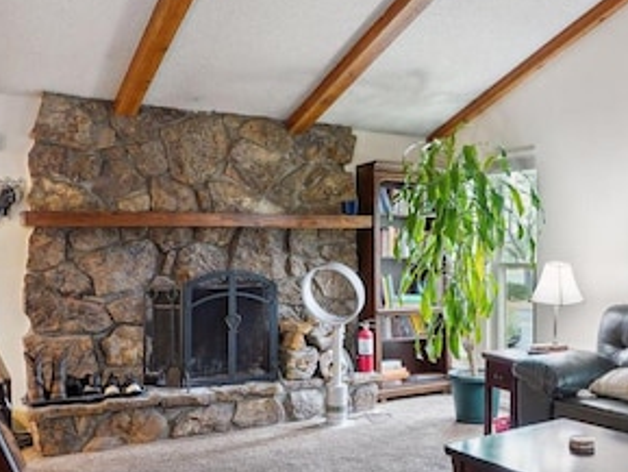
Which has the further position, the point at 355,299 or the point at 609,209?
the point at 355,299

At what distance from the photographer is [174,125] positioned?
5.09 m

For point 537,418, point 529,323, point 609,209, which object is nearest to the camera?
point 537,418

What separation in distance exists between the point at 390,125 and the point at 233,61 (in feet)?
5.27

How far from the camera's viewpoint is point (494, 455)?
2511 millimetres

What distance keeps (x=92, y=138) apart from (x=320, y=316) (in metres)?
1.85

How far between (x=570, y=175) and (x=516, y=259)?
863 millimetres

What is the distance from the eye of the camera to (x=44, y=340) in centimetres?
470

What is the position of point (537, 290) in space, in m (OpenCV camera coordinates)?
(1.48, 0.36, 4.48)

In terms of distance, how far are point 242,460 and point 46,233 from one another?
1877mm

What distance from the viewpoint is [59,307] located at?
4768 mm

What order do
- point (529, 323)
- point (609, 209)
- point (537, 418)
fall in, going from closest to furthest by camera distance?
point (537, 418), point (609, 209), point (529, 323)

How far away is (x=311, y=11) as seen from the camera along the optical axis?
13.5ft

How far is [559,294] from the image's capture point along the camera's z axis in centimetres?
437

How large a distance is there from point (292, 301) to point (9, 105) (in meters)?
2.21

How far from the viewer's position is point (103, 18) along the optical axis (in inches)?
159

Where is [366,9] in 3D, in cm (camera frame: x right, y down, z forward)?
(32, -130, 412)

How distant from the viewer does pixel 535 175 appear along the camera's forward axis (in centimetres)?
505

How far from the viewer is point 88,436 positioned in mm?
4483

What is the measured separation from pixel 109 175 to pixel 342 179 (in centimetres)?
169

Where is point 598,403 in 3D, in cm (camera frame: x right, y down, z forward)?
(142, 84, 332)

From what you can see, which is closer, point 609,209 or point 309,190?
point 609,209

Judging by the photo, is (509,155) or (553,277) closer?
(553,277)
